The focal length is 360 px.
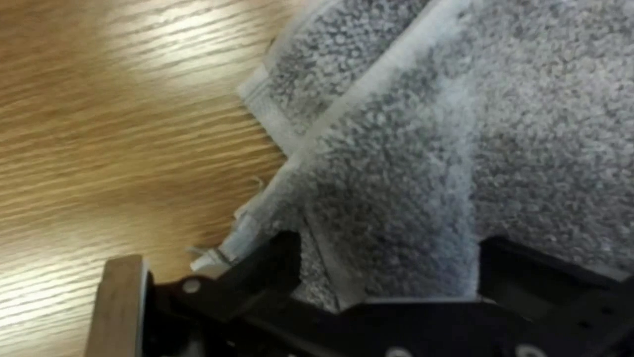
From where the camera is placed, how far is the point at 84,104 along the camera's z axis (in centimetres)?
14.9

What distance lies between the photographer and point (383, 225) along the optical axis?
0.140 metres

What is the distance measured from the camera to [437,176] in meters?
0.136

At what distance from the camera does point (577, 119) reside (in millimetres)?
133

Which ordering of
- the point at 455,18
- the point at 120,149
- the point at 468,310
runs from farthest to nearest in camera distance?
the point at 120,149 → the point at 455,18 → the point at 468,310

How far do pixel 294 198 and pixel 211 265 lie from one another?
47 mm

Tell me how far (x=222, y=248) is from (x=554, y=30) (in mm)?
150

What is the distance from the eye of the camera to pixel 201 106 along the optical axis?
146 mm

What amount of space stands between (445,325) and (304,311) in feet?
0.112

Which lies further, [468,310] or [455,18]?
[455,18]

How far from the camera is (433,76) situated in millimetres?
130

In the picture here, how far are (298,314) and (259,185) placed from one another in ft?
0.245

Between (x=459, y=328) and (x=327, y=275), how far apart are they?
0.069 meters

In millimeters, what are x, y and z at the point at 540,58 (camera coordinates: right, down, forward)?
(81, -44, 132)

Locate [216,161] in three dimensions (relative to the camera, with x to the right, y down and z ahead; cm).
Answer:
(-4.2, -0.8, 14.9)

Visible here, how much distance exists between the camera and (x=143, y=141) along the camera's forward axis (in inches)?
5.91

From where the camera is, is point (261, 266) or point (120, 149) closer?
point (261, 266)

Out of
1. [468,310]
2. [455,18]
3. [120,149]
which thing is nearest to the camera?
[468,310]

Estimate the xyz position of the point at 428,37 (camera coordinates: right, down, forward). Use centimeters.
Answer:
(3.9, -5.0, 12.8)

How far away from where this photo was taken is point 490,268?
0.429ft

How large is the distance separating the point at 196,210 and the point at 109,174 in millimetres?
39

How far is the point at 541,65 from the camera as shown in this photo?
0.133 meters

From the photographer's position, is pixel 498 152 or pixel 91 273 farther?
pixel 91 273
